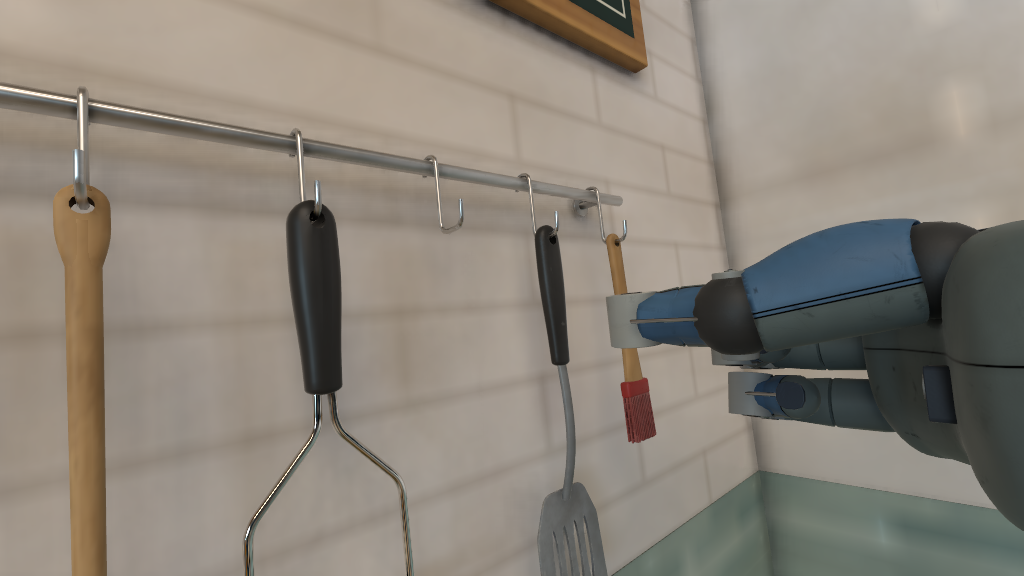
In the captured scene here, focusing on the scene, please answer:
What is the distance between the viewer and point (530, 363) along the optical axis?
1.473 ft

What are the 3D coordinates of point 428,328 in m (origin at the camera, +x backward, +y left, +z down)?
(-0.380, 0.071, 0.034)

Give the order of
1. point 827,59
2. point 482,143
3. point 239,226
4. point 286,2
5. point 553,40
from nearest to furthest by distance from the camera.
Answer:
point 239,226 → point 286,2 → point 482,143 → point 553,40 → point 827,59

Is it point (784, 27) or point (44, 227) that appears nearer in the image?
point (44, 227)

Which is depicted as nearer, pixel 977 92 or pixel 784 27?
pixel 977 92

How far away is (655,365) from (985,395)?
0.466 meters

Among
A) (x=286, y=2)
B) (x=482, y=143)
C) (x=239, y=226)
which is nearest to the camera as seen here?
(x=239, y=226)

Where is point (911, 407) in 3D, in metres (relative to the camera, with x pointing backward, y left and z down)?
(-0.206, -0.183, 0.055)

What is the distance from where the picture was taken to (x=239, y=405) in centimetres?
28.5

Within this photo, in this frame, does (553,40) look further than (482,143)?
Yes

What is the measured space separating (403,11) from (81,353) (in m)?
0.361

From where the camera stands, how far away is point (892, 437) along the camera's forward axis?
610mm

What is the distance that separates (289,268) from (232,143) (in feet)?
0.281

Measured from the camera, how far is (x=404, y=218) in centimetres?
37.9

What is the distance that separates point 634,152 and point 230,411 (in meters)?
0.556

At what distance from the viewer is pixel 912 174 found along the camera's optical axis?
1.932 feet

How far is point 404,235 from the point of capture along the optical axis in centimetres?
37.7

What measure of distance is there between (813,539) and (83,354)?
2.895ft

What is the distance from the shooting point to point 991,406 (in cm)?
12.9

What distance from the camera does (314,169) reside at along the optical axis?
33.6 cm

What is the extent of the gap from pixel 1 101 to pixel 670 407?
2.110ft

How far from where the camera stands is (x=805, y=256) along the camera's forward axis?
0.190 meters

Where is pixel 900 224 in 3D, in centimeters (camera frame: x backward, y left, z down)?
(-17.8, -15.4, -2.5)
